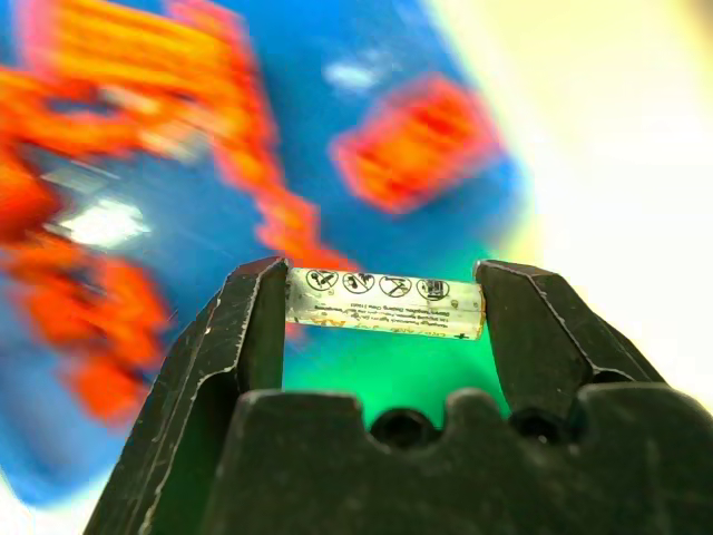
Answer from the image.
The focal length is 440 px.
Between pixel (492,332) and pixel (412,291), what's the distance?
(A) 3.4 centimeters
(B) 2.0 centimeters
(B) 2.0 centimeters
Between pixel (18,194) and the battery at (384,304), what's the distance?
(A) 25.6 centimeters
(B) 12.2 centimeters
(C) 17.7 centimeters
(C) 17.7 centimeters
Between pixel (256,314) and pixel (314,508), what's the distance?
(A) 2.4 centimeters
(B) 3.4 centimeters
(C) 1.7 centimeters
(B) 3.4 centimeters
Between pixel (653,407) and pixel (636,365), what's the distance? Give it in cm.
0.6 centimeters
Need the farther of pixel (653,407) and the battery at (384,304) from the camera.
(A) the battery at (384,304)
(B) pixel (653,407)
(A) the battery at (384,304)
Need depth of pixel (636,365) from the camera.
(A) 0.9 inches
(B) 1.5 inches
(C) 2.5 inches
(C) 2.5 inches
